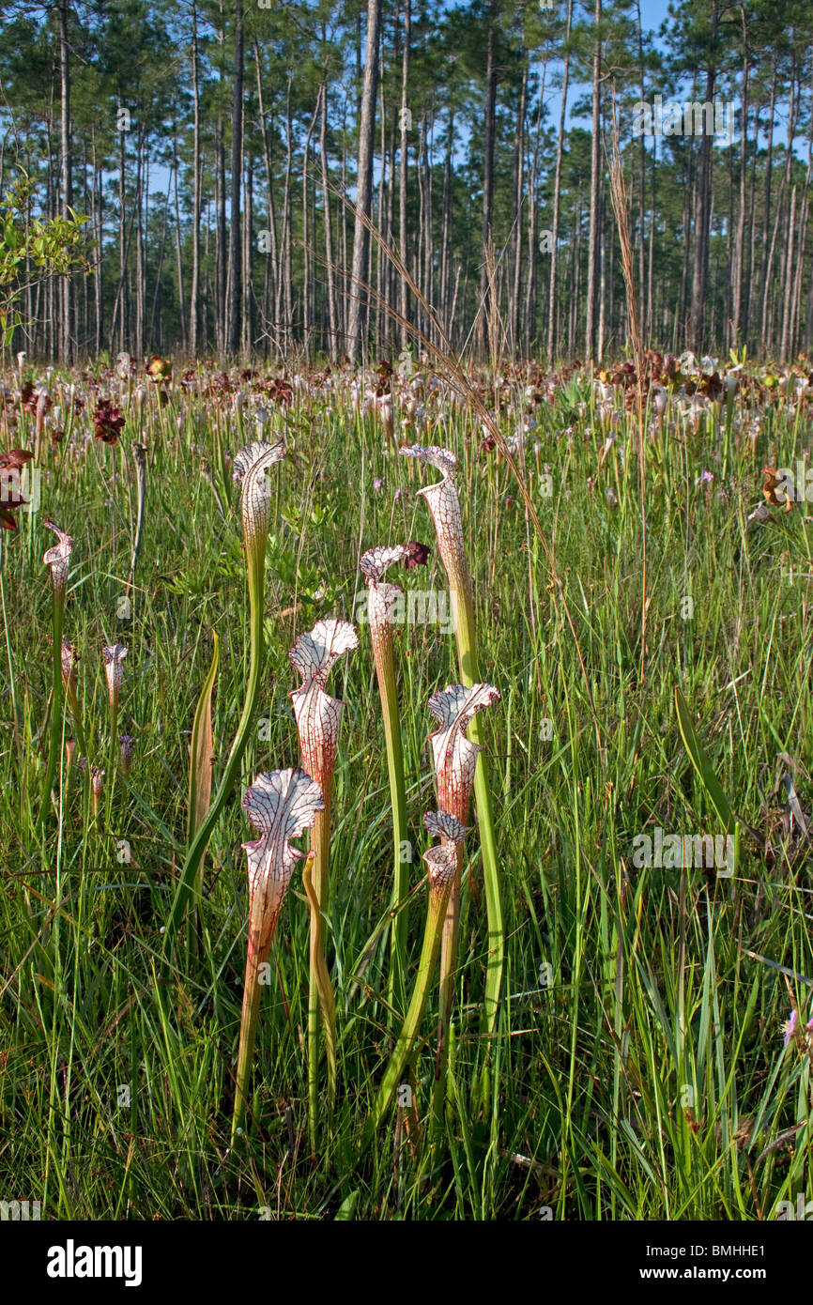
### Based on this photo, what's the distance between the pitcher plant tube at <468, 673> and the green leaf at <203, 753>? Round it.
0.3 m

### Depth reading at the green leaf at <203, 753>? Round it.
1.2 m

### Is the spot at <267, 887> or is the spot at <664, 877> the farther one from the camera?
the spot at <664, 877>

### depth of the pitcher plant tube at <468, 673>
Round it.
1.1 m

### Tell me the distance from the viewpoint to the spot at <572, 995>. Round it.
1.2 m

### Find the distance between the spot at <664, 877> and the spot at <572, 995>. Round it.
0.4 m

